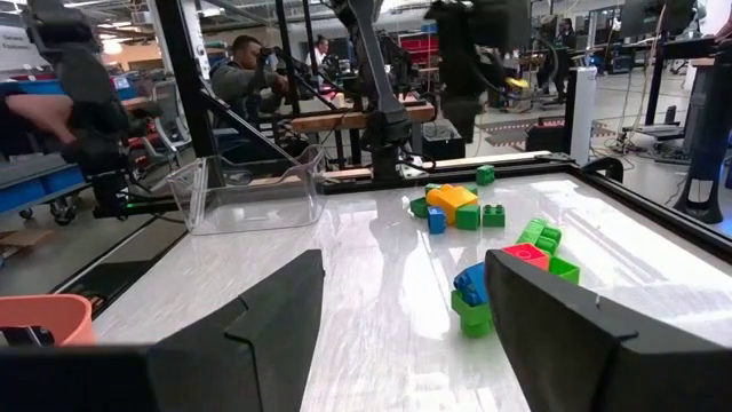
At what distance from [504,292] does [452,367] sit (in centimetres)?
25.0

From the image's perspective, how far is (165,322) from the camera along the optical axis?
41.6 cm

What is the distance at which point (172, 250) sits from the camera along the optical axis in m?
0.599

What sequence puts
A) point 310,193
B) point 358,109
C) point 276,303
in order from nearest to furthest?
1. point 276,303
2. point 310,193
3. point 358,109

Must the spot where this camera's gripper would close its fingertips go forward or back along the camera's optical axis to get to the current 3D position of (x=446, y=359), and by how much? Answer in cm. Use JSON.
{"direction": "forward", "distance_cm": 21.1}

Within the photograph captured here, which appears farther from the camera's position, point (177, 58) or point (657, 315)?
point (177, 58)

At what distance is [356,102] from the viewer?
84.28 inches

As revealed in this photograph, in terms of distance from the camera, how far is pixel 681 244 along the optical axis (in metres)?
0.451

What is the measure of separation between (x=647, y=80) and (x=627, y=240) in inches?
175.55

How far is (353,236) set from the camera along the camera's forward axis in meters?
0.575

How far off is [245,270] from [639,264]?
487mm

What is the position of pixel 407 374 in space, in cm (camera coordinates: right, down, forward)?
(3.6, 14.2, 31.0)

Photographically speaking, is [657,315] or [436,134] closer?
[657,315]

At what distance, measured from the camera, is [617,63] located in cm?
396.4

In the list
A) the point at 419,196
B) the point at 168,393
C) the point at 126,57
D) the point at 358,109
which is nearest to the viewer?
the point at 168,393

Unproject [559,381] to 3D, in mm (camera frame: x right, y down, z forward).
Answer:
(38, 34, 72)

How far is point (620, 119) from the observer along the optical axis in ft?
13.166

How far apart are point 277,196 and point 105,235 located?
3.105 metres

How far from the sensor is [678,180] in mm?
2955

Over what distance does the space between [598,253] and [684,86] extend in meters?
4.869

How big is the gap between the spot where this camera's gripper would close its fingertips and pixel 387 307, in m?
0.304

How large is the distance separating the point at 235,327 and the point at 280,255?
19.33 inches

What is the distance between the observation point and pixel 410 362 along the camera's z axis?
0.323m

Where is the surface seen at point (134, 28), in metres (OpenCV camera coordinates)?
(-2.396, -1.839, 3.835)

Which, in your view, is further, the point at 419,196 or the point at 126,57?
the point at 126,57

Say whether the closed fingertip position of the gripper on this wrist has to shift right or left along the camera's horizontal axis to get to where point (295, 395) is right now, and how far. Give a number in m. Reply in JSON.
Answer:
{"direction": "left", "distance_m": 0.026}

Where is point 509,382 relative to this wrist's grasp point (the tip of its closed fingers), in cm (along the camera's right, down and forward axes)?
(10.3, 12.1, 18.1)
